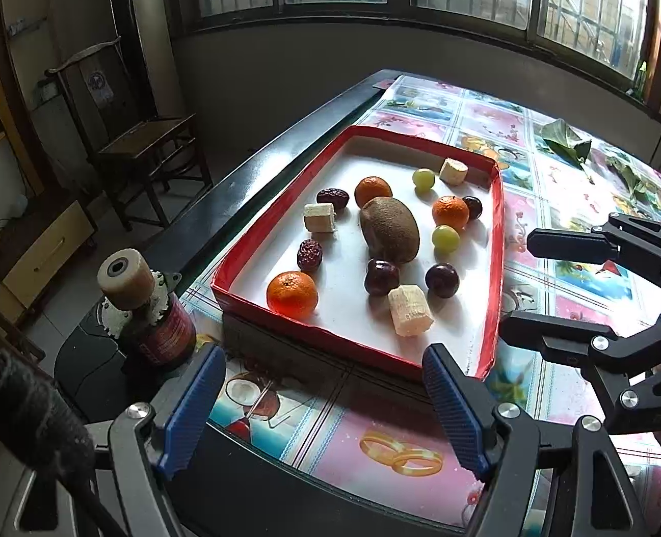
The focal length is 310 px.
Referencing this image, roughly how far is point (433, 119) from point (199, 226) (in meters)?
0.412

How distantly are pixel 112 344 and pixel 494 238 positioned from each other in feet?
1.132

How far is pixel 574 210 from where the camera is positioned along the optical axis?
316mm

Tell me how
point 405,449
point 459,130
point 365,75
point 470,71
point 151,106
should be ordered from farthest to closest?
point 151,106 > point 365,75 > point 470,71 > point 459,130 > point 405,449

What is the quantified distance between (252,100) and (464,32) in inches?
44.74

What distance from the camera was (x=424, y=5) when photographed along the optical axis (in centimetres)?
100.3

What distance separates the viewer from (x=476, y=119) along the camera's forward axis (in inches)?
18.93

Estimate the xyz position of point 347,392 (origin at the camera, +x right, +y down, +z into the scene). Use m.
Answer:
(0.011, 0.080, 0.191)

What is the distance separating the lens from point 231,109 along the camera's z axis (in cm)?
158.7

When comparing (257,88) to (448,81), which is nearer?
(448,81)

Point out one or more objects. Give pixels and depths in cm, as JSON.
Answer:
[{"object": "spool-shaped cap", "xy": [126, 278], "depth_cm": 14.5}, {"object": "brown kiwi", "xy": [388, 229], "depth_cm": 23.8}, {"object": "red-rimmed tray", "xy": [497, 234], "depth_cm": 25.9}, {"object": "wooden chair", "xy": [144, 142], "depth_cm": 106.4}]

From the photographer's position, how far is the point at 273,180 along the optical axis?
33.9 centimetres

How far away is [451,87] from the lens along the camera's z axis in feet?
1.830

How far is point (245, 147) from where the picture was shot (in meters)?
1.762

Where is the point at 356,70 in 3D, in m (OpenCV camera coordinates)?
(0.122, -0.894, 1.217)

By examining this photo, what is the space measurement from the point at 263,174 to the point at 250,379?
23.8 cm

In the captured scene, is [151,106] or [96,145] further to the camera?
[151,106]

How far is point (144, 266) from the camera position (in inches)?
6.12
